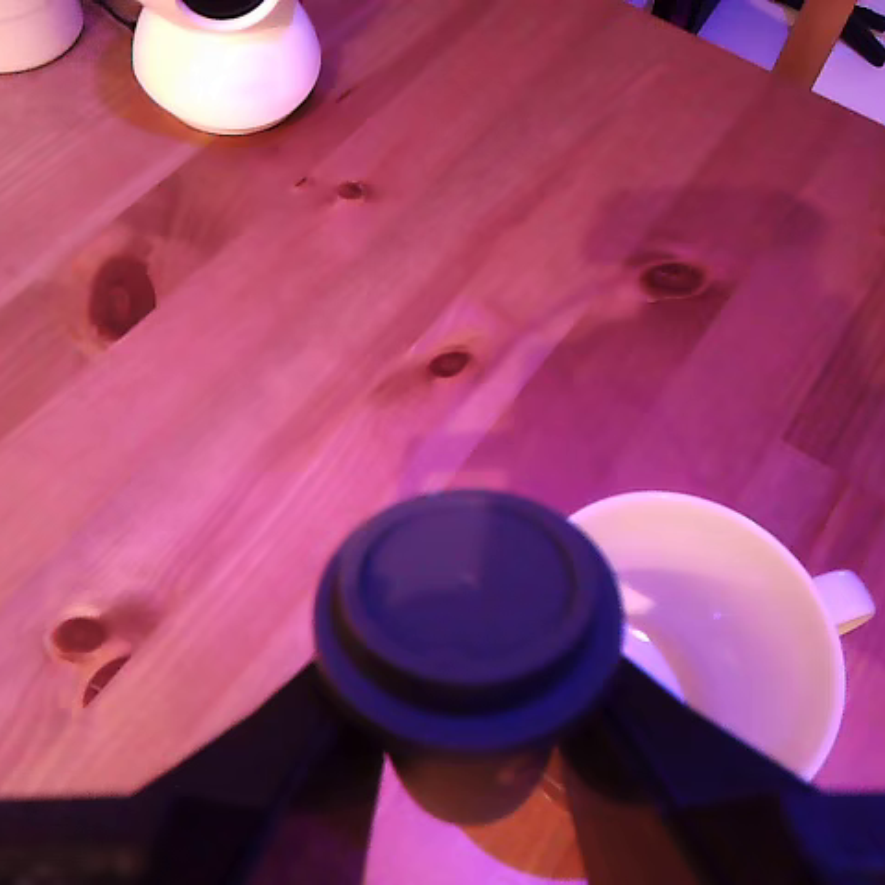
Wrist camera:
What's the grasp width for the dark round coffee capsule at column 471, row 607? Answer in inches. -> 1.2 in
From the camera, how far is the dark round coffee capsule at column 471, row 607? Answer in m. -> 0.083 m
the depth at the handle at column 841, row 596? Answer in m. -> 0.225 m
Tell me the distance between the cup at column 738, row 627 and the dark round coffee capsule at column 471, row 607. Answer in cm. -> 17.3 cm
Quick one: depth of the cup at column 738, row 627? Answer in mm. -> 231 mm
